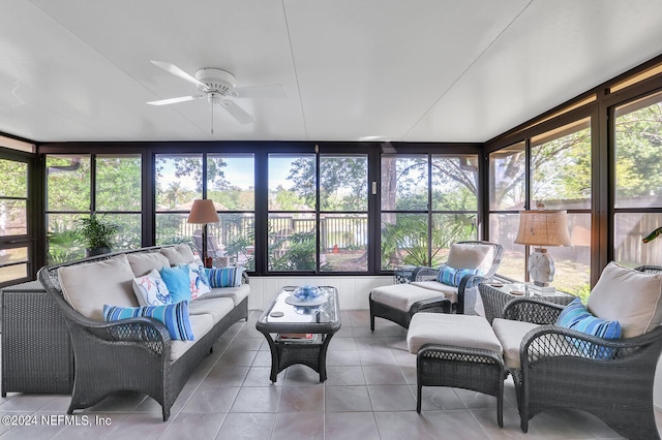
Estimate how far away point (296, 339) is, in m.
2.461
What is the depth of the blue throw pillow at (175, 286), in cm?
277.3
